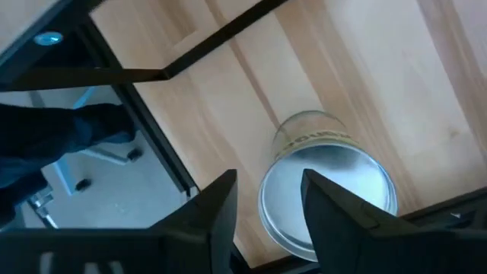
Q: What is the fingertip distance to the can at (315, 145)? Reply in plain English.
A: The gap is 3.9cm.
